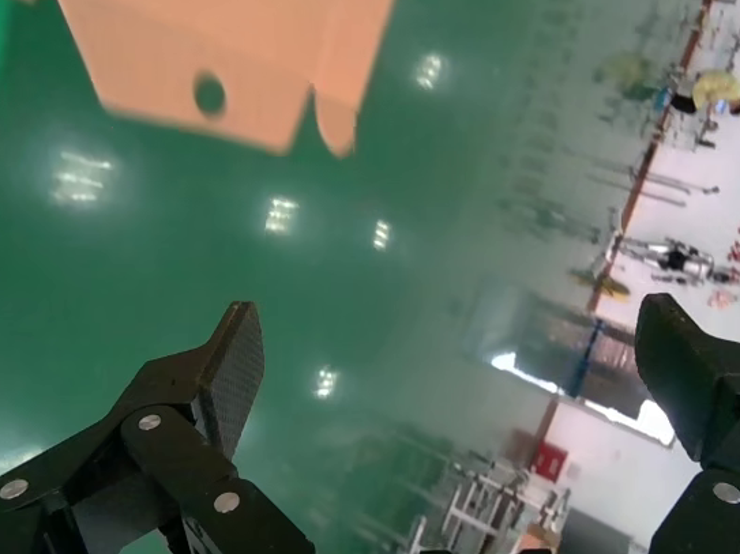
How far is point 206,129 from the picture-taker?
13.74 inches

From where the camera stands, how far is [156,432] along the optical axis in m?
0.100

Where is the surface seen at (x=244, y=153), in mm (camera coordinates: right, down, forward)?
(-78, -78, 381)

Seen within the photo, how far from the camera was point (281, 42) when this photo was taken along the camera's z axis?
1.240ft

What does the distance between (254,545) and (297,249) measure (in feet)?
1.282

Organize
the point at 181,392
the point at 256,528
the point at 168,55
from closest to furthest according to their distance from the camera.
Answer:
the point at 256,528 → the point at 181,392 → the point at 168,55

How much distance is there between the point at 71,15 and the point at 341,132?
0.221 m

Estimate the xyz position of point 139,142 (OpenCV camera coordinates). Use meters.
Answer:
(-0.118, -0.070, 0.316)

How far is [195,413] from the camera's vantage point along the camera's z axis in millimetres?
110

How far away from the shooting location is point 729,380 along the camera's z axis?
0.347 feet

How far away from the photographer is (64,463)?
96 millimetres

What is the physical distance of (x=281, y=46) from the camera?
37.9 centimetres

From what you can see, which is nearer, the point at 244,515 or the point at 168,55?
the point at 244,515

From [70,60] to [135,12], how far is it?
1.64 inches

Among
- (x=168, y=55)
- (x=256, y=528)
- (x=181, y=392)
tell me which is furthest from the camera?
(x=168, y=55)

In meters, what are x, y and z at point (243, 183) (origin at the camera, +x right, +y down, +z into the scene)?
(-0.080, -0.060, 0.388)

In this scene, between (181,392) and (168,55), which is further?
(168,55)

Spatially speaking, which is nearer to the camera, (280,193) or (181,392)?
(181,392)

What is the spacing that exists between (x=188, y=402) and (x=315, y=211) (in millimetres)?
367

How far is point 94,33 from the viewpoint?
282 mm

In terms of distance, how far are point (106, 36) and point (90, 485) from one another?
0.830 feet

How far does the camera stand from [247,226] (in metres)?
0.403
